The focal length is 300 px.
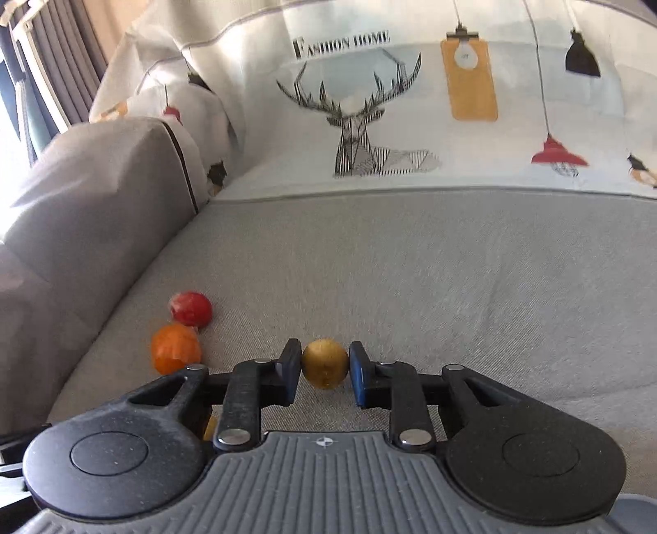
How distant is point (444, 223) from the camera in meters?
0.246

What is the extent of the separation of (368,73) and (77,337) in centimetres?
43.1

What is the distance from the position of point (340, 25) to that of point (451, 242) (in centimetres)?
31.0

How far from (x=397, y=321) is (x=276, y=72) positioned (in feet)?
1.181

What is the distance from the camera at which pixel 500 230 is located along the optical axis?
0.223 metres

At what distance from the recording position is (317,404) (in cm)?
16.8

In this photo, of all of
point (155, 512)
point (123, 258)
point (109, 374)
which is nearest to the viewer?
point (155, 512)

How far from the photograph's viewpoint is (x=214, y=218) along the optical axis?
13.34 inches

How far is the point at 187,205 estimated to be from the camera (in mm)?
334

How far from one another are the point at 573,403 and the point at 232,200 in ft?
1.276

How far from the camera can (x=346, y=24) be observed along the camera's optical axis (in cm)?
29.4

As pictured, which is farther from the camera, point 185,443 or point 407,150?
point 407,150

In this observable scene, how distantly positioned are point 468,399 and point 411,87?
14.65 inches

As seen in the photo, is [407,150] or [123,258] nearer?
[123,258]

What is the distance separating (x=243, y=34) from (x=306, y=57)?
0.098 meters

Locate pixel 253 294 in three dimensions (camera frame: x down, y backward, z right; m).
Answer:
(0.015, -0.243, -0.057)

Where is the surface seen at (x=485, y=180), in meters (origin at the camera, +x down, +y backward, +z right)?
(-0.095, -0.270, 0.162)

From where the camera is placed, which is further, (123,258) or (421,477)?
(123,258)

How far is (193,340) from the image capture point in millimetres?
193

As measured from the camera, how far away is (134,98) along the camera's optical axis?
34.6 cm

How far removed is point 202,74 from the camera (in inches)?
13.95

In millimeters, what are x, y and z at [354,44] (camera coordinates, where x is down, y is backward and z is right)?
(-292, -310, 38)

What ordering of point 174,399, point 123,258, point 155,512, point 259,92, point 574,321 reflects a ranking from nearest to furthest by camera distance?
point 155,512 < point 174,399 < point 574,321 < point 123,258 < point 259,92
